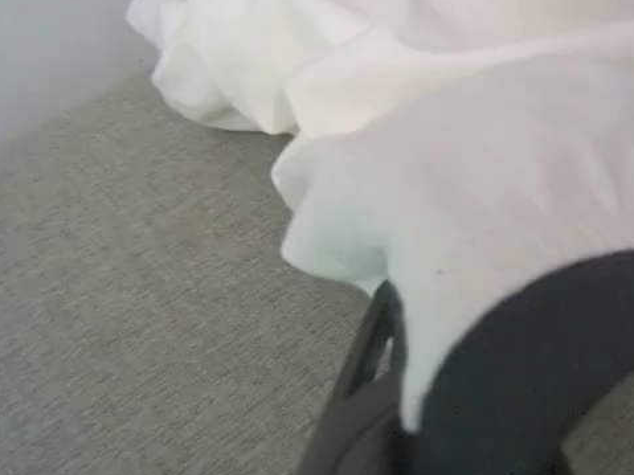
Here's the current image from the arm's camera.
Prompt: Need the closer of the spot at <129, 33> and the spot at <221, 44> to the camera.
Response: the spot at <221, 44>

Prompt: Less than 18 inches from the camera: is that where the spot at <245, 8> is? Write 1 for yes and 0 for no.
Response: 1

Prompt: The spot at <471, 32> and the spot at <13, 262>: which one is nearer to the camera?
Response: the spot at <471, 32>

